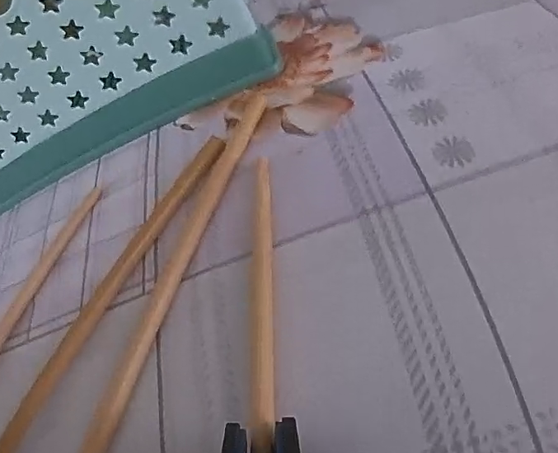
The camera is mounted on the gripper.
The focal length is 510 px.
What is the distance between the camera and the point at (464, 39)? 0.209 meters.
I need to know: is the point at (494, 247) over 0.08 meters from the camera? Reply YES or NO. YES
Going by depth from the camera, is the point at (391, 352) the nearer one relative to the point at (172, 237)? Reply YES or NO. YES
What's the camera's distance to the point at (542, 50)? Its depth is about 0.188 meters.
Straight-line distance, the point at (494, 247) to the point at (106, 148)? Roughly 0.189 meters.
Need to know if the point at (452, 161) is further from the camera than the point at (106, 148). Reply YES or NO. NO
